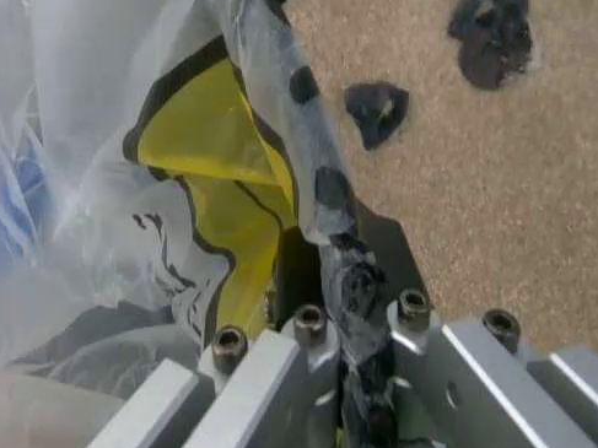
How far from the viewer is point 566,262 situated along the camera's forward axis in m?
0.282

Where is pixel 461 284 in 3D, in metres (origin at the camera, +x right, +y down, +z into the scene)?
(0.124, 0.034, 0.311)

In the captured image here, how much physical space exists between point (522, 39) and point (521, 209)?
0.350ft

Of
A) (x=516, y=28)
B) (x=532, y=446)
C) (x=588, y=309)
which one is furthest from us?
(x=516, y=28)

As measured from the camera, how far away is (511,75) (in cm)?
32.3

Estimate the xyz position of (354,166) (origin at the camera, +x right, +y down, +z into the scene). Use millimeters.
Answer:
(52, -41, 374)

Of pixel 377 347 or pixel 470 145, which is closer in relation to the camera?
pixel 377 347

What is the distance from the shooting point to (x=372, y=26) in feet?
1.285

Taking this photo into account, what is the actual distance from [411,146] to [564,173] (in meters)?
0.112

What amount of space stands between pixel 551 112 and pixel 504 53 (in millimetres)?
53

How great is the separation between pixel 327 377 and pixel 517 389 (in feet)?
0.122

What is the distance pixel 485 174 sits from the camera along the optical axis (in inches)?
12.52

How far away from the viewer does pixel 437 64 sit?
35.4 centimetres

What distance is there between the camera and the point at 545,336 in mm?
279

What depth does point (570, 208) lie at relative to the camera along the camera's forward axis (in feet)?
0.941

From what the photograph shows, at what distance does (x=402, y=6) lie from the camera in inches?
15.00

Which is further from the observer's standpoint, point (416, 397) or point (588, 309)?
point (588, 309)

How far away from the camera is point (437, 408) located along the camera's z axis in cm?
8.8

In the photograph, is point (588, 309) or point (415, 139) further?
point (415, 139)

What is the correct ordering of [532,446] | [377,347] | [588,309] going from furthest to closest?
[588,309]
[377,347]
[532,446]

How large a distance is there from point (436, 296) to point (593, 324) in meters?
0.099

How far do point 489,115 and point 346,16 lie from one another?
0.535 feet

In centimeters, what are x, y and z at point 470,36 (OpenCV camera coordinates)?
(14.8, -12.1, 34.4)
